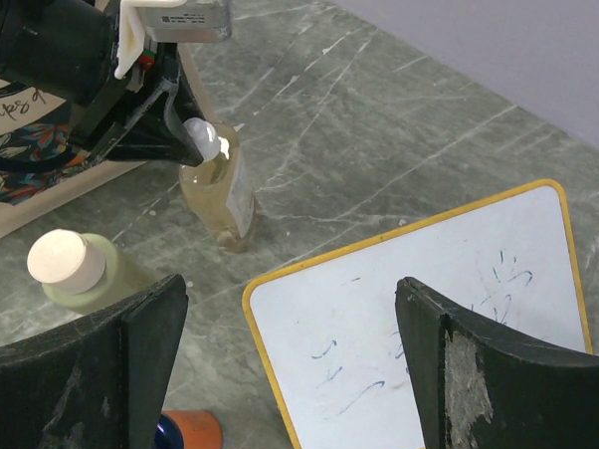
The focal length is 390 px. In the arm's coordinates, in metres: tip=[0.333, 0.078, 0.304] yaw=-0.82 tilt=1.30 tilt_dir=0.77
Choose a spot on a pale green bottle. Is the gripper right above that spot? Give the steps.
Pale green bottle: pixel (85, 274)
Where the gripper would land: (311, 349)
Error right in the picture ≈ -0.184 m
Error up in the picture ≈ 0.053 m
Picture right, in the arm's axes = (cos(yaw), sin(yaw)) = (cos(-0.82), sin(-0.82)) = (0.682, -0.731)
Picture up, in the arm's axes = (-sin(yaw), cos(yaw)) = (0.731, 0.682)
Move = error right * picture right + error up * picture up = -0.184 * (0.682, -0.731) + 0.053 * (0.731, 0.682) = (-0.087, 0.171) m
New position = tip + move = (0.333, 0.078) + (-0.087, 0.171) = (0.246, 0.249) m
Length of the move = sqrt((-0.087)^2 + 0.171^2) = 0.192 m
Lined up (within 0.02 m)? 0.192 >= 0.02, so no
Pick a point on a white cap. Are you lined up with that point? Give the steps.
White cap: pixel (63, 261)
Where the gripper would land: (311, 349)
Error right in the picture ≈ -0.198 m
Error up in the picture ≈ 0.060 m
Picture right, in the arm's axes = (cos(yaw), sin(yaw)) = (cos(-0.82), sin(-0.82)) = (0.682, -0.731)
Picture up, in the arm's axes = (-sin(yaw), cos(yaw)) = (0.731, 0.682)
Move = error right * picture right + error up * picture up = -0.198 * (0.682, -0.731) + 0.060 * (0.731, 0.682) = (-0.091, 0.186) m
New position = tip + move = (0.333, 0.078) + (-0.091, 0.186) = (0.242, 0.264) m
Length of the move = sqrt((-0.091)^2 + 0.186^2) = 0.207 m
Lined up (within 0.02 m)? 0.207 >= 0.02, so no
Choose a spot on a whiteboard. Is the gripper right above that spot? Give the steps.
Whiteboard: pixel (499, 254)
Where the gripper would land: (311, 349)
Error right in the picture ≈ 0.166 m
Error up in the picture ≈ 0.080 m
Picture right, in the arm's axes = (cos(yaw), sin(yaw)) = (cos(-0.82), sin(-0.82)) = (0.682, -0.731)
Picture up, in the arm's axes = (-sin(yaw), cos(yaw)) = (0.731, 0.682)
Move = error right * picture right + error up * picture up = 0.166 * (0.682, -0.731) + 0.080 * (0.731, 0.682) = (0.172, -0.067) m
New position = tip + move = (0.333, 0.078) + (0.172, -0.067) = (0.505, 0.011) m
Length of the move = sqrt(0.172^2 + (-0.067)^2) = 0.185 m
Lined up (within 0.02 m)? 0.185 >= 0.02, so no
